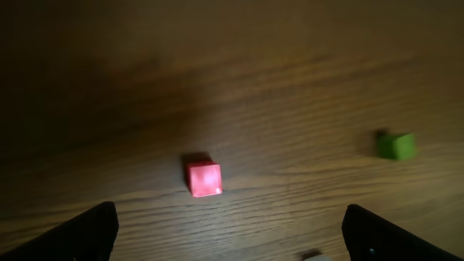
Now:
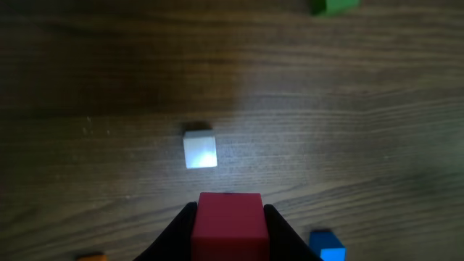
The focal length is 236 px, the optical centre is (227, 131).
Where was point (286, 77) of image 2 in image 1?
[366, 202]
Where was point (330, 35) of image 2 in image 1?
[388, 168]
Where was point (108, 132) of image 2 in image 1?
out of view
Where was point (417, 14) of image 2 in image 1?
[433, 147]
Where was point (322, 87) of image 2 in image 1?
[388, 205]
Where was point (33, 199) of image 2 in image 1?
out of view
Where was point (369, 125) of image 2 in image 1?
[421, 228]
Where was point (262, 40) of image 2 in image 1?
[349, 179]
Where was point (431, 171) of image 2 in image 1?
out of view
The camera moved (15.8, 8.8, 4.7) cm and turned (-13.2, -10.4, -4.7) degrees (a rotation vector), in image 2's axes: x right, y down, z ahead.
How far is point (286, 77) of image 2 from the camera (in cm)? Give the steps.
Match in image 1: (366, 202)
Lens distortion: small
Corrected for the turn = (366, 202) rotated by (13.2, 10.4, 4.7) degrees = (417, 165)
Shift in x = 417 - 286 = 131 px
Pixels from centre = 417 - 227 = 190 px
Depth = (focal length * move right - pixels from centre * move ahead) / shift = (236 * 15.8 - 190 * 4.7) / 131 = (3728.8 - 893) / 131 = 2835.8 / 131 = 21.6 cm
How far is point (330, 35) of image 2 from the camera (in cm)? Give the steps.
Match in image 1: (388, 168)
Lens distortion: small
Corrected for the turn = (388, 168) rotated by (13.2, 10.4, 4.7) degrees = (455, 132)
Shift in x = 455 - 330 = 125 px
Pixels from centre = 455 - 227 = 228 px
Depth = (focal length * move right - pixels from centre * move ahead) / shift = (236 * 15.8 - 228 * 4.7) / 125 = (3728.8 - 1071.6) / 125 = 2657.2 / 125 = 21.3 cm
